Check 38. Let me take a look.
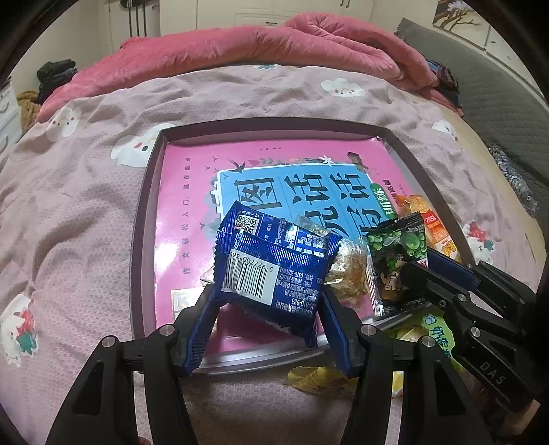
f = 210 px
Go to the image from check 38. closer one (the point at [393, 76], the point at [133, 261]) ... The point at [133, 261]
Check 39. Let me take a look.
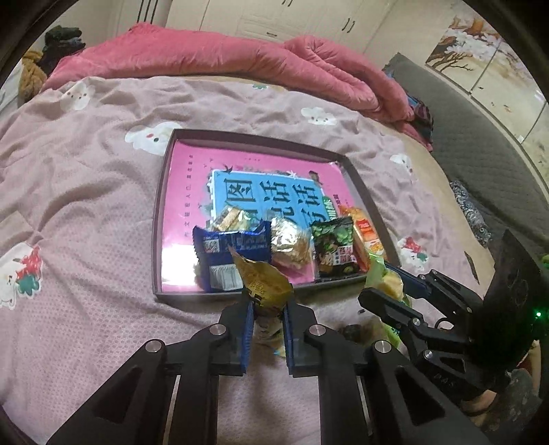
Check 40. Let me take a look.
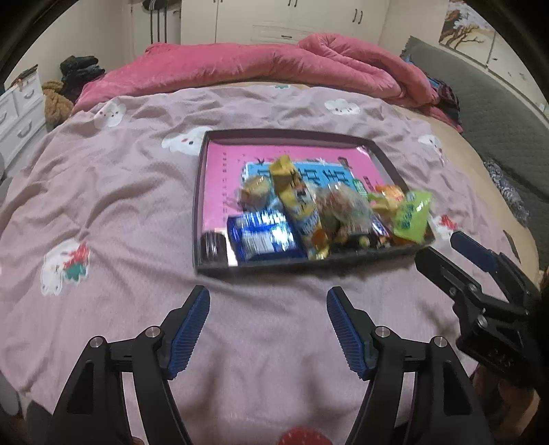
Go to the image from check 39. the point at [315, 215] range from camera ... 29 centimetres
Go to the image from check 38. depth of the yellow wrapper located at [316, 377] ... 10 centimetres
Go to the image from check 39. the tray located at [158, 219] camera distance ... 19 centimetres
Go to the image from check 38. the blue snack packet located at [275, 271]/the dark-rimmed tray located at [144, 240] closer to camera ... The blue snack packet
